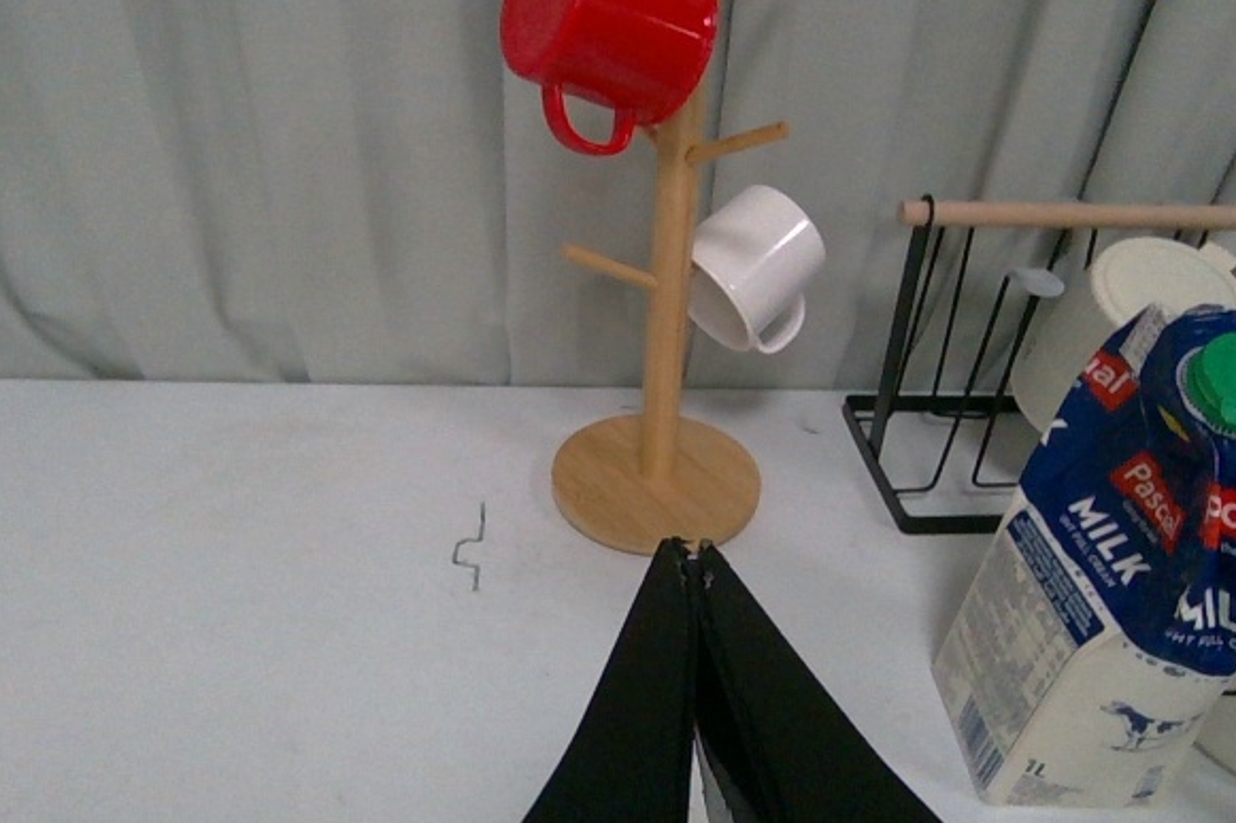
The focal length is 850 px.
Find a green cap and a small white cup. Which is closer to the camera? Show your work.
Green cap: pixel (1228, 381), depth ≈ 25.6 cm
Small white cup: pixel (756, 249), depth ≈ 45.2 cm
Comparison: 25.6 < 45.2
Closer: green cap
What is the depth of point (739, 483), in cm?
50.8
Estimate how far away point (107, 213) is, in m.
0.513
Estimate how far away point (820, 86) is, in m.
0.471
